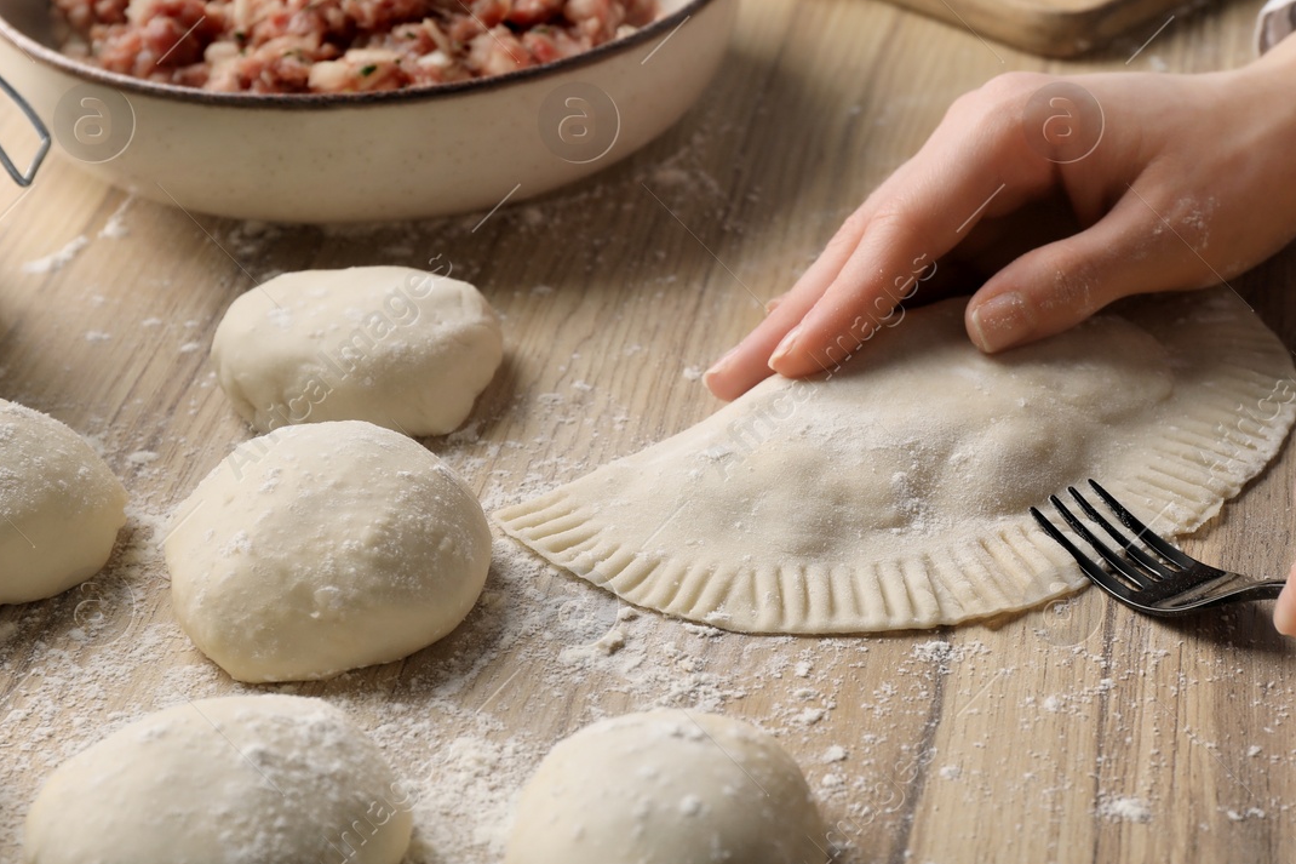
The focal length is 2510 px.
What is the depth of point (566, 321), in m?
0.606
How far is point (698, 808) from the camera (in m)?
0.458
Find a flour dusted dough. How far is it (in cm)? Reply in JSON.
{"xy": [928, 471], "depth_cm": 54.1}
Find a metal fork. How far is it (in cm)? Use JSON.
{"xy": [1146, 562], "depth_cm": 52.6}
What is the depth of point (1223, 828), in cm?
48.0
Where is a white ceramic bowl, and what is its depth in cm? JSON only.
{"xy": [362, 126], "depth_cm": 59.5}
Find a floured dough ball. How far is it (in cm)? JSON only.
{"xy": [219, 830], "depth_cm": 45.8}
